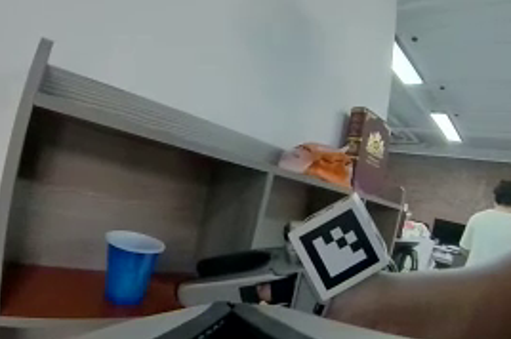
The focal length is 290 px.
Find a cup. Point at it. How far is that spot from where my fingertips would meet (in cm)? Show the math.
Where the fingertips would meet: pixel (245, 295), depth ≈ 11.0 cm
Cup: pixel (128, 265), depth ≈ 31.8 cm
Ahead = object depth - fingertip depth = 31.8 - 11.0 = 20.8 cm
Right of the fingertips ≈ -12.1 cm
Down from the fingertips ≈ 6.7 cm
Straight-line distance = sqrt(ahead^2 + right^2 + down^2) = sqrt(20.8^2 + (-12.1)^2 + 6.7^2) = 25.0 cm
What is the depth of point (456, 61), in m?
2.42
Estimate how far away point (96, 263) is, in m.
0.39
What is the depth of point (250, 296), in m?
0.24
